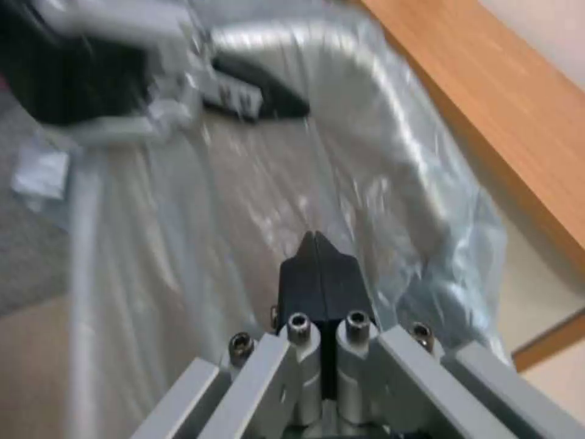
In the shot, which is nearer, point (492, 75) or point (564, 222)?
point (564, 222)

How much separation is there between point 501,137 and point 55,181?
2.143ft

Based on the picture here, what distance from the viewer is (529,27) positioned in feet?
1.61

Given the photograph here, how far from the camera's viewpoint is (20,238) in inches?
19.99

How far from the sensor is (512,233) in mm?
267

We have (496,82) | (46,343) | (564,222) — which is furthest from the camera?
(46,343)

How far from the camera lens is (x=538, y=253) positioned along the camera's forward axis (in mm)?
251

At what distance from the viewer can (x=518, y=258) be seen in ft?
0.88

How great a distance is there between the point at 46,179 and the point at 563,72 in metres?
0.86

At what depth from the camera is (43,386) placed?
42.7 centimetres

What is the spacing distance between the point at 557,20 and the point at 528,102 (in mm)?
236

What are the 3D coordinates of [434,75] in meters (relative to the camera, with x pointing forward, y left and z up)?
(0.296, -0.141, 0.109)

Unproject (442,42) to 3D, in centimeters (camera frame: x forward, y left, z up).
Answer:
(35.2, -17.7, 15.9)

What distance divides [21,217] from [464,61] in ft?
2.37

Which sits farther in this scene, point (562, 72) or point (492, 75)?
point (562, 72)

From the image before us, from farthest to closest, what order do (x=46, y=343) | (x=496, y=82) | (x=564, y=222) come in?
(x=46, y=343) > (x=496, y=82) > (x=564, y=222)

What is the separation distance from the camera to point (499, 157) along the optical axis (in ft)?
0.83

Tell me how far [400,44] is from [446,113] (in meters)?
0.08

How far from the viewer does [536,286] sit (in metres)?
0.26

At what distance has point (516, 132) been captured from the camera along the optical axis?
0.933ft

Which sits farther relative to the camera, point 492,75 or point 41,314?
point 41,314

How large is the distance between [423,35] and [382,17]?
55mm

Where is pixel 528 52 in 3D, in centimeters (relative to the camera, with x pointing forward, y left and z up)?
(45.4, -36.3, 19.5)
